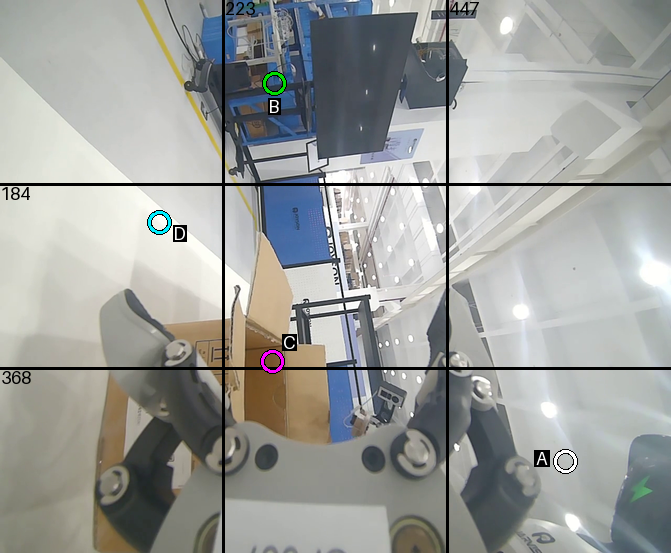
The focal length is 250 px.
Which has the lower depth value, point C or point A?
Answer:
Point C.
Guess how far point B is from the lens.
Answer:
2.5m.
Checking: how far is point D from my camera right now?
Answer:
0.4m.
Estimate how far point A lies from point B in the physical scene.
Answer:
7.0m.
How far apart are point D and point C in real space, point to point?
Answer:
0.4m.
